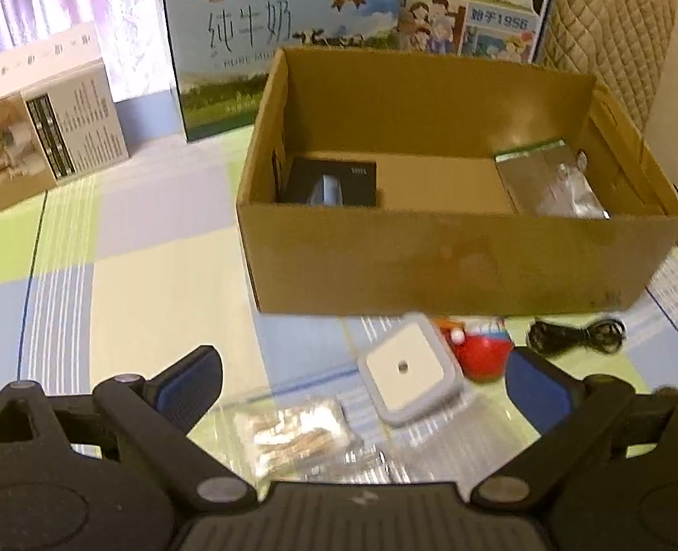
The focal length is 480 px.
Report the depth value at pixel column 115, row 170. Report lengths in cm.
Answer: It's roughly 49.8 cm from the lens.
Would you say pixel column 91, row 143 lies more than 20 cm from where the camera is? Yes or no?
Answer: yes
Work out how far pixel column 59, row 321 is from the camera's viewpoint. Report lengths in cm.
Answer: Looks like 38.0 cm.
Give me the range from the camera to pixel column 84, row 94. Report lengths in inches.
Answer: It's 16.4 in away.
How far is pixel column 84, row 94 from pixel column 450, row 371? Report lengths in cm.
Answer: Looks like 42.9 cm.
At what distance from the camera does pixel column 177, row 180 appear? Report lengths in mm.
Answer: Roughly 492 mm from the viewpoint.
